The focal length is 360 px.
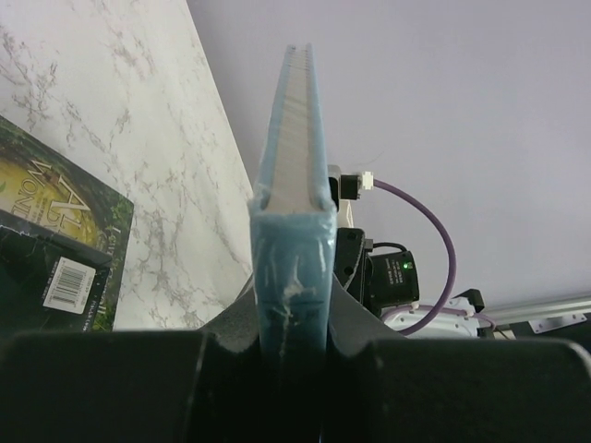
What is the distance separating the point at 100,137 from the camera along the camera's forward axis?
0.376m

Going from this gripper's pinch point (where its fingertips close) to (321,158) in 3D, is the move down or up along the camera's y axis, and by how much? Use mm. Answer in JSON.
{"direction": "up", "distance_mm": 32}

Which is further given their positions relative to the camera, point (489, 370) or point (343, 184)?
point (343, 184)

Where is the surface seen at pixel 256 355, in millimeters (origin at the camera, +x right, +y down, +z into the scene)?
(-8, 23, 63)

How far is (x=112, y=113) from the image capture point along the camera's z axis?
1.314 ft

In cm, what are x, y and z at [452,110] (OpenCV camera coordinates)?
(28.8, -21.5, 68.6)

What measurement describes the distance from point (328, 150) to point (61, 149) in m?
0.509

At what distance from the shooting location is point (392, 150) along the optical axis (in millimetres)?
729

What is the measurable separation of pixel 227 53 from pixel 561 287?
86.8cm

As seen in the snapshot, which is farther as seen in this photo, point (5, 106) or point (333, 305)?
point (5, 106)

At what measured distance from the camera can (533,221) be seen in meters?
0.744

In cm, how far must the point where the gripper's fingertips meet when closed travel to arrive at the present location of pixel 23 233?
19.7

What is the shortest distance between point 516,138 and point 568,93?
10.9cm

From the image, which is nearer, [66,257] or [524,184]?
[66,257]

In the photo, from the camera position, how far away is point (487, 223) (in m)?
0.759

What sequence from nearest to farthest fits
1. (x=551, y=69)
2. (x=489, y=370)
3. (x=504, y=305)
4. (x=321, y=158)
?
(x=489, y=370)
(x=321, y=158)
(x=551, y=69)
(x=504, y=305)

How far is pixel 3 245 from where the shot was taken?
0.723 ft

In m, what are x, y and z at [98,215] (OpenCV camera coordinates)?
(-0.185, -0.007, 0.328)

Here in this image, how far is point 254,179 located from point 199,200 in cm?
23.7

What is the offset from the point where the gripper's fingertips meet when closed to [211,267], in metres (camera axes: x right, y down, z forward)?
(-0.129, 0.047, 0.380)

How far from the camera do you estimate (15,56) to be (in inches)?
11.91

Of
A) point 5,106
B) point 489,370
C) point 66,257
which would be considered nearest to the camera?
point 489,370

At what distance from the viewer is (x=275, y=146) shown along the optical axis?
81mm

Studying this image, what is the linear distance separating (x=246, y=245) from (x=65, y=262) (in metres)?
0.411

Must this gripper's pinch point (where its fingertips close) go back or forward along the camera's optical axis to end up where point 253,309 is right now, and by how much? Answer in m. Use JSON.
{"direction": "back", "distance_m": 0.056}

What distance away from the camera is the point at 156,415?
1.22 inches

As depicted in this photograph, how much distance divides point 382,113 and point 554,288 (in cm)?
54.6
